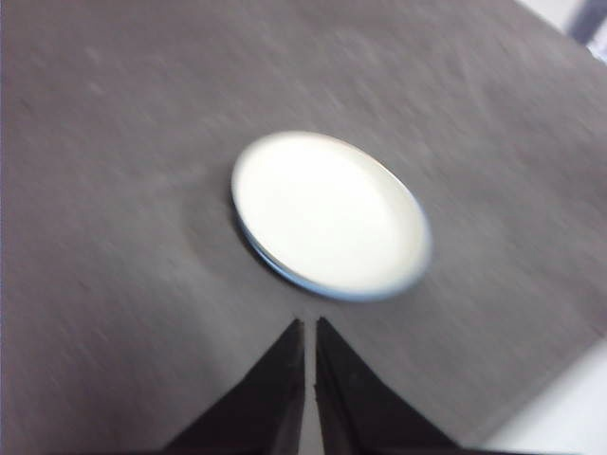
* **far object the surface at (537, 165) vs the surface at (218, 158):** the surface at (537, 165)
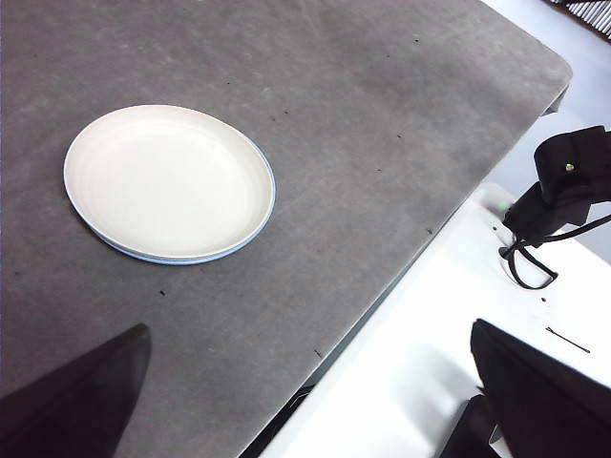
* **far object the white plate at (167, 182) vs the surface at (462, 170):** the surface at (462, 170)
